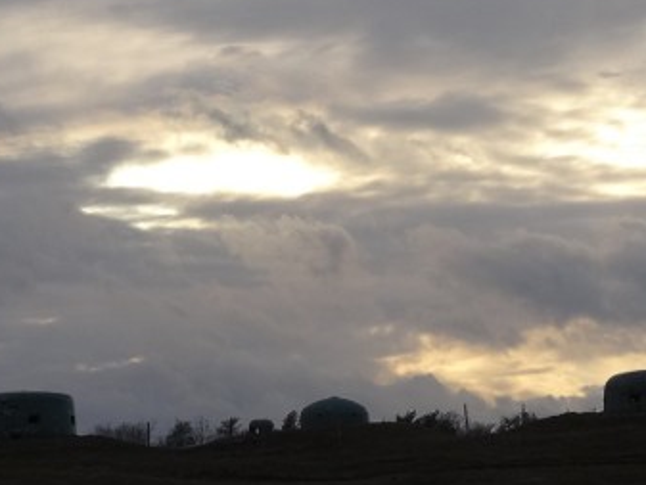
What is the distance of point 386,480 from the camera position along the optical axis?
141 feet

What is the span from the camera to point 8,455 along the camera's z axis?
54.3 m

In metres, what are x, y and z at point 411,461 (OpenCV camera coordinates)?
(2.64, 6.54, 48.22)

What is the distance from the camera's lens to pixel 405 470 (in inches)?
1822

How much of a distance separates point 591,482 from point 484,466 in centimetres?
569

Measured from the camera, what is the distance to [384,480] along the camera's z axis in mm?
43086

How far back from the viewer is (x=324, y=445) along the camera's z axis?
55.1m

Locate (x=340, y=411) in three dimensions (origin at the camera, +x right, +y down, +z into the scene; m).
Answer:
(0.71, 6.97, 66.55)

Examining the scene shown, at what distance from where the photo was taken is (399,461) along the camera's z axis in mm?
48434

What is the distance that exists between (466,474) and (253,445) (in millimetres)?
16678

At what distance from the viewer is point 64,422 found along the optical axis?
6192cm

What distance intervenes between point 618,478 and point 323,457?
1352 centimetres

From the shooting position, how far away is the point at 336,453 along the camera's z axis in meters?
52.5

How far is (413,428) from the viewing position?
2271 inches

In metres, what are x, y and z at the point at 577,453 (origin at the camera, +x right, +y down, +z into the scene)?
(7.41, 6.14, 46.88)
